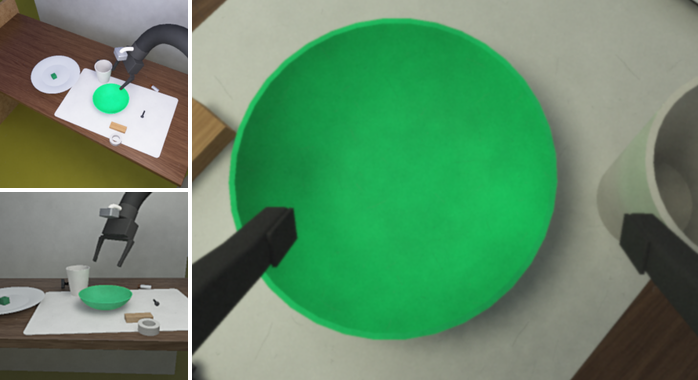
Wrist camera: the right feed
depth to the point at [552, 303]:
9.8 in
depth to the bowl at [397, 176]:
10.2 in
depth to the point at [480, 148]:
10.1 in
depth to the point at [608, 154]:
10.3 in
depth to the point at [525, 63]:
10.7 in
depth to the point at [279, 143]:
9.6 in
